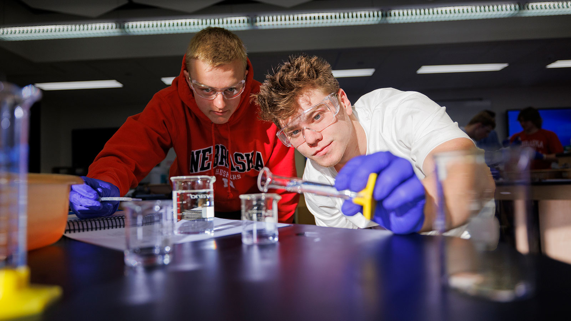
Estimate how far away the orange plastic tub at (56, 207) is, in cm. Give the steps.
Endpoints: (44, 173), (44, 246)
True size ≈ 15.8 cm
Apparent size = 246 − 173 = 73 px
Focal length ≈ 340 px
Depth = focal length × true size ÷ apparent size = 340 × 15.8 ÷ 73 = 73.6 cm
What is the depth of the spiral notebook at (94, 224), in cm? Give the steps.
Endpoints: (66, 226), (124, 220)
True size ≈ 18.3 cm
Apparent size = √((124 − 66)² + (226 − 220)²) = 58 px
Depth = focal length × true size ÷ apparent size = 340 × 18.3 ÷ 58 = 107.3 cm
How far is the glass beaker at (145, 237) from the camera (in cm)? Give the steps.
Endpoints: (148, 200), (148, 266)
True size ≈ 12.3 cm
Apparent size = 266 − 200 = 66 px
Depth = focal length × true size ÷ apparent size = 340 × 12.3 ÷ 66 = 63.4 cm
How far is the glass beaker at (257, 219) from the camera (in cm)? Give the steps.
Endpoints: (261, 193), (261, 244)
True size ≈ 12.9 cm
Apparent size = 244 − 193 = 51 px
Depth = focal length × true size ÷ apparent size = 340 × 12.9 ÷ 51 = 86.0 cm
